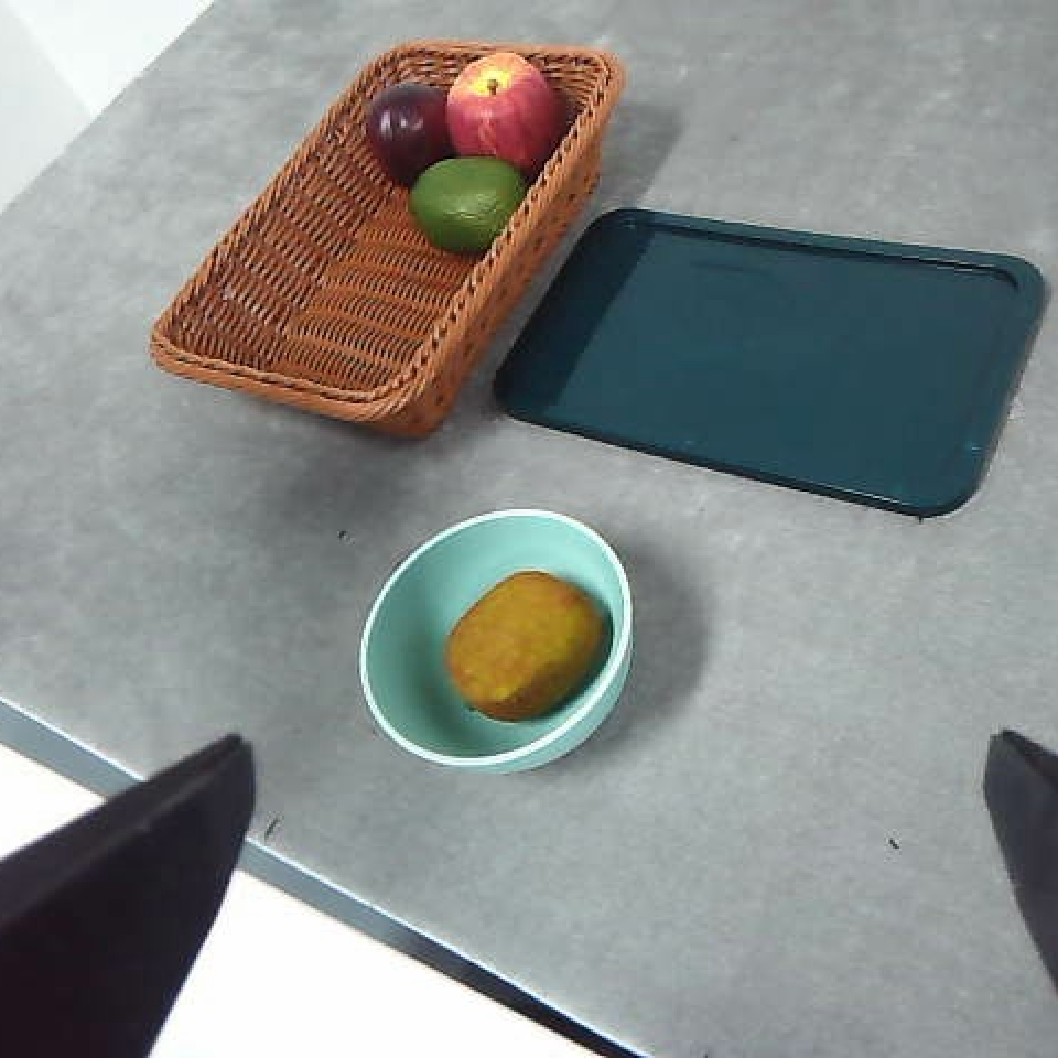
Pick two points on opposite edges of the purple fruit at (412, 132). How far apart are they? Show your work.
Physical size ≈ 5.1 cm
Edge pixels: (369, 138), (446, 129)
Size in the image = sqrt((446 - 369)^2 + (138 - 129)^2) = 78 px
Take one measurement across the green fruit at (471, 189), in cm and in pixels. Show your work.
Physical size ≈ 6.2 cm
Edge pixels: (432, 243), (495, 158)
Size in the image = sqrt((495 - 432)^2 + (243 - 158)^2) = 106 px
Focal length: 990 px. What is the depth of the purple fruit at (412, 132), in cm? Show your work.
Distance = focal length * physical size / size in the image = 990 * 5.1 / 78 = 64.7 cm
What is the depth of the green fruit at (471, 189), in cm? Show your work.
Distance = focal length * physical size / size in the image = 990 * 6.2 / 106 = 57.9 cm
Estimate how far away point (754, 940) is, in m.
0.380
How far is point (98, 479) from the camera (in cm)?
60.6
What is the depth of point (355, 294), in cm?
62.8
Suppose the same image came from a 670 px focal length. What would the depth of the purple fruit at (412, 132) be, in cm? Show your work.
Distance = focal length * physical size / size in the image = 670 * 5.1 / 78 = 43.8 cm
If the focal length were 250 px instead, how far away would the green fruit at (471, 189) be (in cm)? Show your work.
Distance = focal length * physical size / size in the image = 250 * 6.2 / 106 = 14.6 cm
